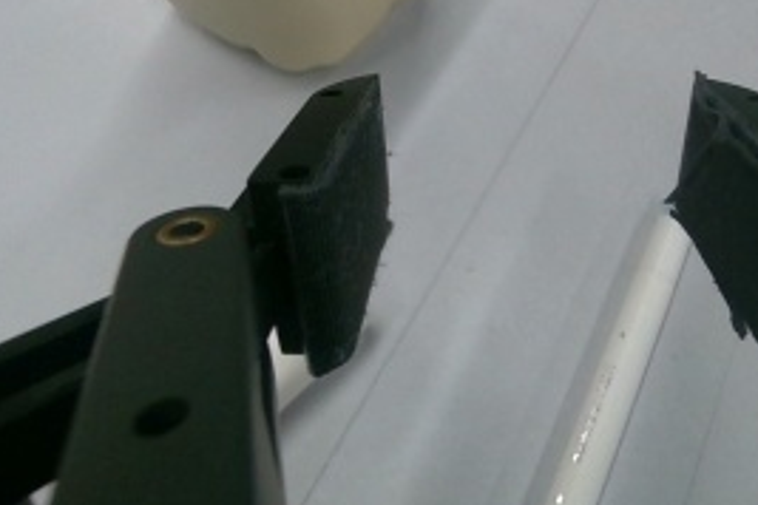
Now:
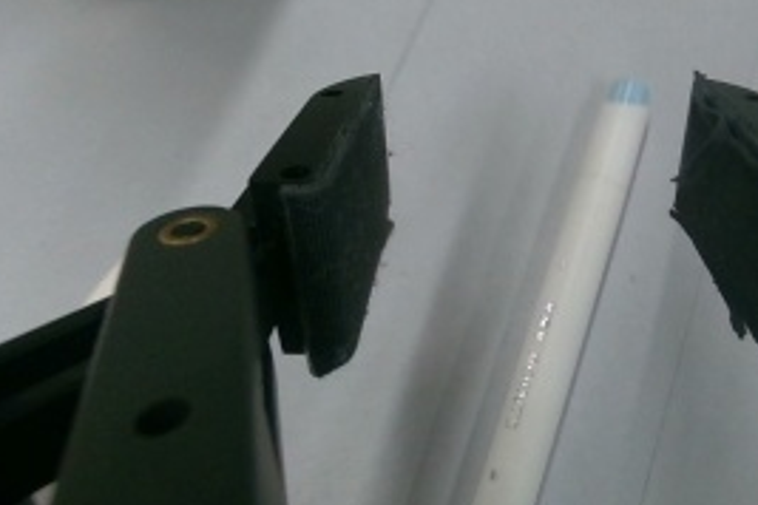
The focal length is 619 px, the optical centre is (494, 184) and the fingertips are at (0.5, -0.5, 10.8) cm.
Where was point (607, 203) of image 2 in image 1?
[659, 293]
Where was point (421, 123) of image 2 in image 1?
[515, 215]
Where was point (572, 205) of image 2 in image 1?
[631, 290]
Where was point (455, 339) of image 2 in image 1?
[528, 389]
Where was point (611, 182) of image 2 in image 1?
[664, 277]
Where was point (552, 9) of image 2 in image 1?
[622, 139]
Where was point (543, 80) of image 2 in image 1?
[612, 192]
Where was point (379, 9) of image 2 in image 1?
[486, 124]
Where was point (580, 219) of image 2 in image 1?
[638, 301]
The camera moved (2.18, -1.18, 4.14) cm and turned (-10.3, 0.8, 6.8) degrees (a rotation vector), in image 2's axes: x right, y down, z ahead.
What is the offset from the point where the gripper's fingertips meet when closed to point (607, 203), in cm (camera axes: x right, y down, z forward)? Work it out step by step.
Same point in image 1: (659, 293)
Lens distortion: small
With the camera's turn undone = (659, 293) rotated by (10.3, -0.8, -6.8) degrees = (653, 161)
Shift in x = 653 - 607 = 46 px
Pixels from centre = 653 - 494 = 159 px
Depth = (focal length · move right - pixels from centre · move ahead) / shift = (619 · 2.18 - 159 · 4.14) / 46 = (1349.42 - 658.26) / 46 = 691.16 / 46 = 15.0 cm
Right of the camera = (x - centre x) · depth / focal length = (607 - 494) · 15.0 / 619 = 2.7 cm
Down from the camera = (y - centre y) · depth / focal length = (203 - 184) · 15.0 / 619 = 0.5 cm
Offset = (right, down, depth) - fingertips = (2.7, 0.5, 15.0) - (0.5, -0.5, 10.8) = (2.2, 1.0, 4.2) cm
Would closing now pinch that exact spot? no
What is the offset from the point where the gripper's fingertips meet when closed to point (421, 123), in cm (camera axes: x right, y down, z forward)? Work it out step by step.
Same point in image 1: (515, 215)
Lens distortion: small
With the camera's turn undone = (515, 215) rotated by (10.3, -0.8, -6.8) degrees = (503, 101)
Shift in x = 503 - 421 = 82 px
Pixels from centre = 503 - 494 = 9 px
Depth = (focal length · move right - pixels from centre · move ahead) / shift = (619 · 2.18 - 9 · 4.14) / 82 = (1349.42 - 37.26) / 82 = 1312.16 / 82 = 16.0 cm
Right of the camera = (x - centre x) · depth / focal length = (421 - 494) · 16.0 / 619 = -1.9 cm
Down from the camera = (y - centre y) · depth / focal length = (123 - 184) · 16.0 / 619 = -1.6 cm
Offset = (right, down, depth) - fingertips = (-1.9, -1.6, 16.0) - (0.5, -0.5, 10.8) = (-2.4, -1.1, 5.2) cm
Would closing now pinch that exact spot? no
